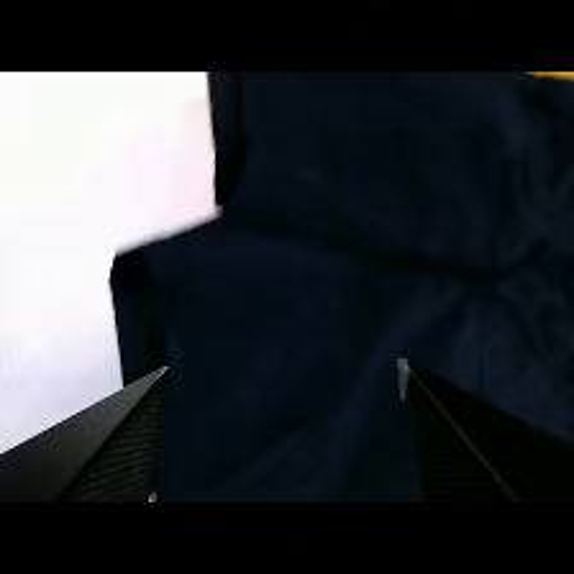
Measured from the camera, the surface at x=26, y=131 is 28.3 cm away.
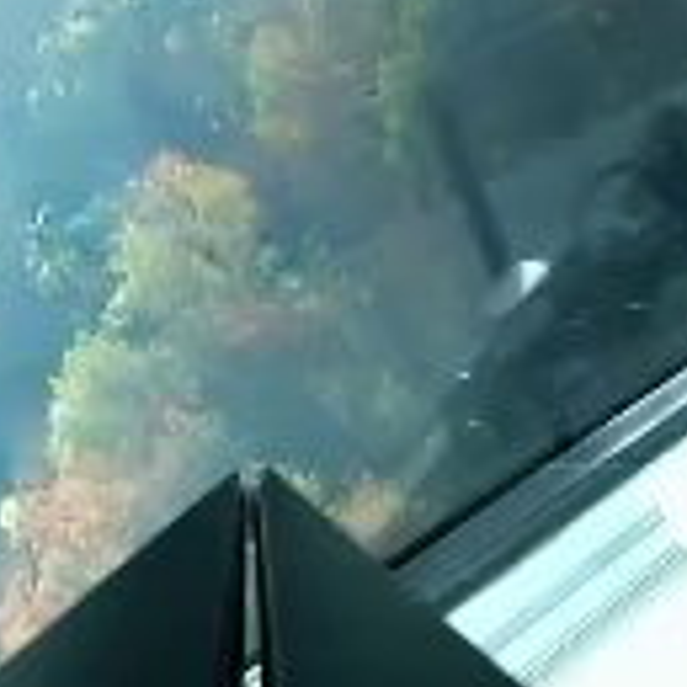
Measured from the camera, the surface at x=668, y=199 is 52.0 cm away.
